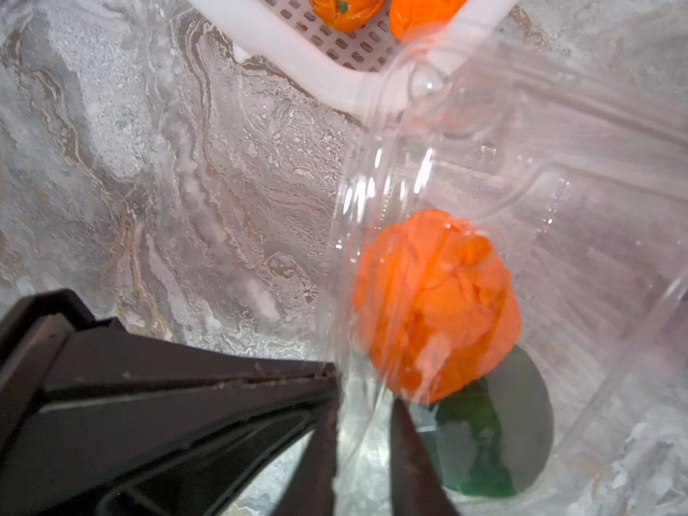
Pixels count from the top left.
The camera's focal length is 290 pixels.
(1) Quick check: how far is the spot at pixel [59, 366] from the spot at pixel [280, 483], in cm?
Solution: About 16.9 centimeters
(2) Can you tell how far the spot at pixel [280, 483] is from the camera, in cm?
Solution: About 20.1 centimeters
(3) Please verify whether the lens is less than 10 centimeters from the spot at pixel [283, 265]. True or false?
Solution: False
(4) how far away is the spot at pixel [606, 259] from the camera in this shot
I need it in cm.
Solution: About 18.4 centimeters
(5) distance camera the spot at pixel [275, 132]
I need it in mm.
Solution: About 218 millimeters
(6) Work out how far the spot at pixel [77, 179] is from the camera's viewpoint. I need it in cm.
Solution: About 23.5 centimeters
